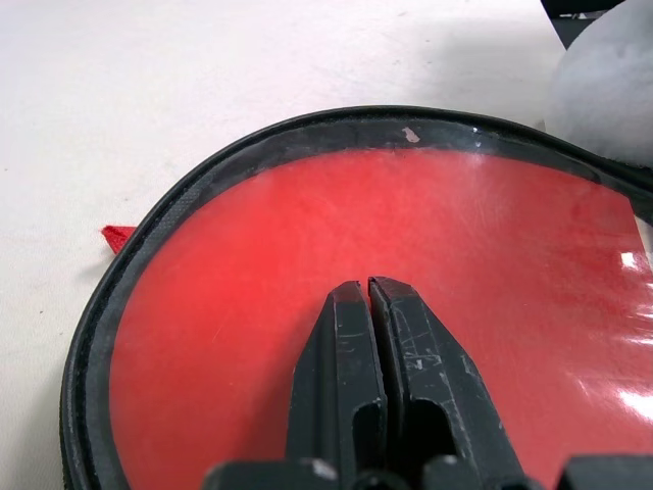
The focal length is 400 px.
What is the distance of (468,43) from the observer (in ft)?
0.87

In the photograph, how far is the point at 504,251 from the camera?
0.12m

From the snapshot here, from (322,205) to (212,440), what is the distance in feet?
0.25

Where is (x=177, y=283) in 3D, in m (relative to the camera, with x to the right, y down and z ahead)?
(-0.042, 0.010, 0.112)

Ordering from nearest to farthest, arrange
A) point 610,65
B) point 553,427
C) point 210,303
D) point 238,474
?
point 238,474 → point 553,427 → point 210,303 → point 610,65

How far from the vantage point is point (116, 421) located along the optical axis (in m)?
0.09

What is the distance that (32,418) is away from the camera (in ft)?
0.34

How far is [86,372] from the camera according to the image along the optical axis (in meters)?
0.09

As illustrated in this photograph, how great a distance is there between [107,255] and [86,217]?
0.085 ft

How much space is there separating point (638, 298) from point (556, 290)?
2.2 centimetres

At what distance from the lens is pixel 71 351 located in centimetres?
9.4

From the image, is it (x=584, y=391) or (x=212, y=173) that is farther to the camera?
(x=212, y=173)

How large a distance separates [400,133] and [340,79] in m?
0.10

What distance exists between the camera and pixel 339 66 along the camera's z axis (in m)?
0.25

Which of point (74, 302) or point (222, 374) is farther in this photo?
point (74, 302)

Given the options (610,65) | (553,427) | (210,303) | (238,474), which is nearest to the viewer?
(238,474)

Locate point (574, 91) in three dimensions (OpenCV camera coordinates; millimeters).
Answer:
(93, -58, 148)

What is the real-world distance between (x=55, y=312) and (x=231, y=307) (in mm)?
64

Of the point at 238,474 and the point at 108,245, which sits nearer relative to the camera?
the point at 238,474

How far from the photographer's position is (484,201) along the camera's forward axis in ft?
0.44

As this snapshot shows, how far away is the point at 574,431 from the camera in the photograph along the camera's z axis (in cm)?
8.6

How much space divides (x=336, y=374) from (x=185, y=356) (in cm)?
5.1

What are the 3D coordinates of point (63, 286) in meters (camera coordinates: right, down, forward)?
(-0.088, 0.013, 0.133)
